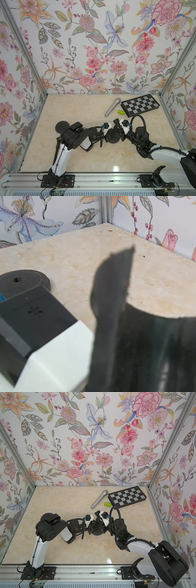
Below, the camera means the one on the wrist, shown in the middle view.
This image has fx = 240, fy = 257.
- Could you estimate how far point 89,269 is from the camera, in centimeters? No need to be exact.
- I'd say 56 cm.
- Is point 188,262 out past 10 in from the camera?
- Yes.
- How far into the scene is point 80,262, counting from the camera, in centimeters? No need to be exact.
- I'd say 59 cm.
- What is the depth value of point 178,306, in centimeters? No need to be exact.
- It's about 43 cm away.
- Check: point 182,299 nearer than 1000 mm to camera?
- Yes.
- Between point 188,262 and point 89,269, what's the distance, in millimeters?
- It comes to 240 mm.
